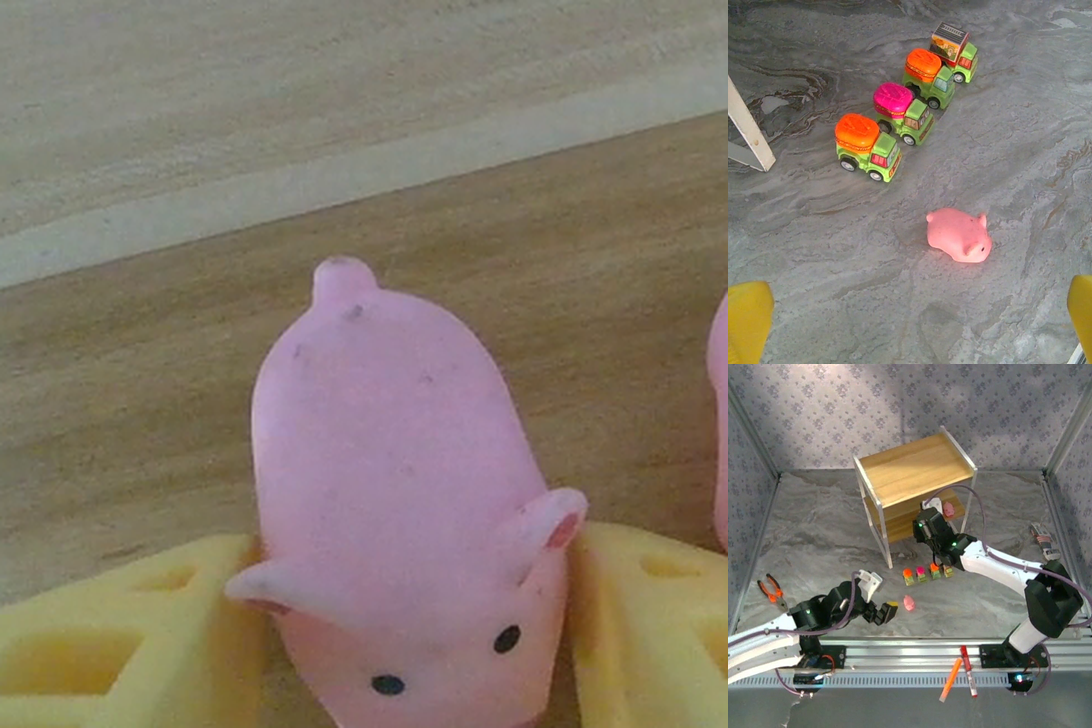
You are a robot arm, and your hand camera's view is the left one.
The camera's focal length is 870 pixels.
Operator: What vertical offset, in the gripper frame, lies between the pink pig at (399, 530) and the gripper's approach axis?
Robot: Up 0.7 inches
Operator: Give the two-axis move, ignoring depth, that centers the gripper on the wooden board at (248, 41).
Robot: Left 1.1 inches, up 1.5 inches
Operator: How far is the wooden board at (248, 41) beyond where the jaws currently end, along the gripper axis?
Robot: 3.2 inches
